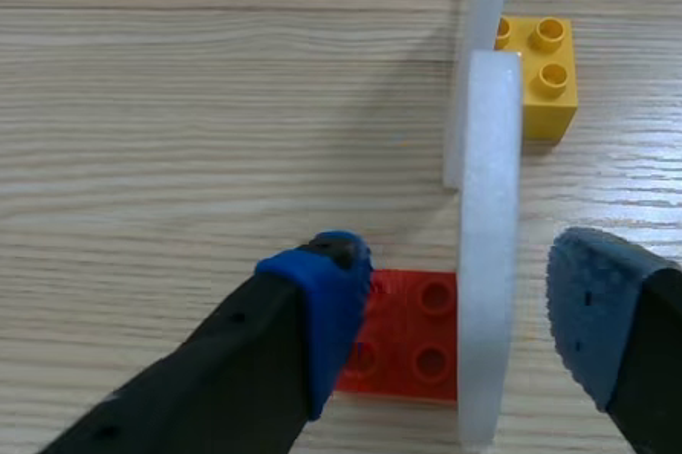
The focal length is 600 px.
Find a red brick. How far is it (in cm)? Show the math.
Position in the image: (407, 343)
Edges: (396, 397), (409, 270)
Apparent size = √((409 - 396)² + (397 - 270)²) = 128 px
True size ≈ 3.3 cm
Distance from the camera = focal length × true size / apparent size = 600 × 3.3 / 128 = 15.5 cm
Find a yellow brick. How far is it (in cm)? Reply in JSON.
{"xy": [537, 78], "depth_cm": 17.5}
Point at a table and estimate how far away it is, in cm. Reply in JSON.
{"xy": [149, 37], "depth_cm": 21.9}
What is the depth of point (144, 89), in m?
0.212
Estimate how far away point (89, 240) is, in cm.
19.2
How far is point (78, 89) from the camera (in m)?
0.213
